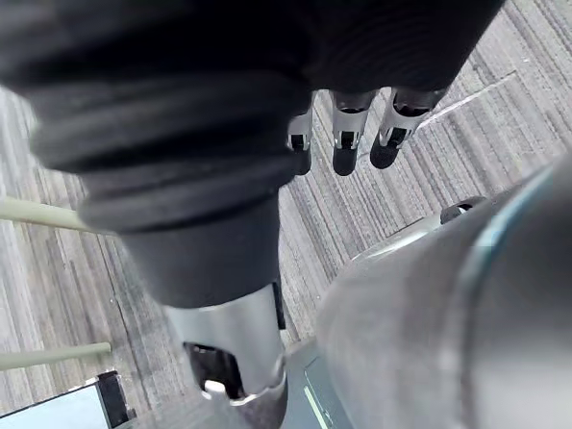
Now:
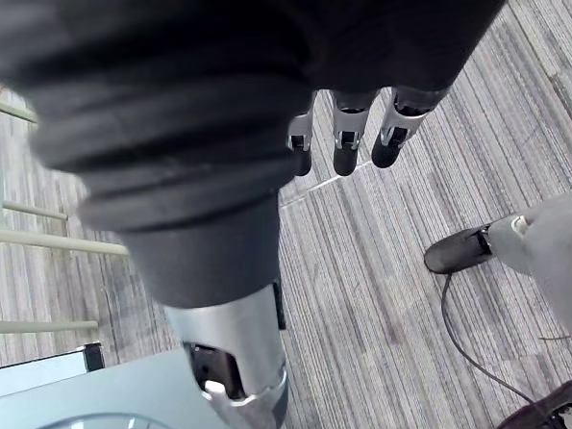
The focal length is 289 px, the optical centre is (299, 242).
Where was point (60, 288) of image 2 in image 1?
[52, 304]
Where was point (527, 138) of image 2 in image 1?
out of view
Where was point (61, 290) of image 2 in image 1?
[54, 307]
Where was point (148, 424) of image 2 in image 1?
out of view
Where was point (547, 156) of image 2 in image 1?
out of view
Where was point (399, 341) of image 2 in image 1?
hidden
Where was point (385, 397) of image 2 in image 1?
hidden
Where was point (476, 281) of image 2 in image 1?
out of view
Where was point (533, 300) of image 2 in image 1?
out of view
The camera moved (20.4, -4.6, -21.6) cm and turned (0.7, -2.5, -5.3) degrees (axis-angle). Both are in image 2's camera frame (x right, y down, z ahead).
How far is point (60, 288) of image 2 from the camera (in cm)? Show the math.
Same point in image 1: (52, 304)
Lens distortion: small
Corrected for the turn = (52, 304) rotated by (-0.7, 2.5, 5.3) degrees = (68, 284)
Disparity in x = 68 - 60 = 8 px, too small to triangulate
Estimated depth ≈ 106.5 cm
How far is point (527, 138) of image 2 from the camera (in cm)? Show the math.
Same point in image 1: out of view, so can't triangulate
Estimated depth ≈ 59.8 cm
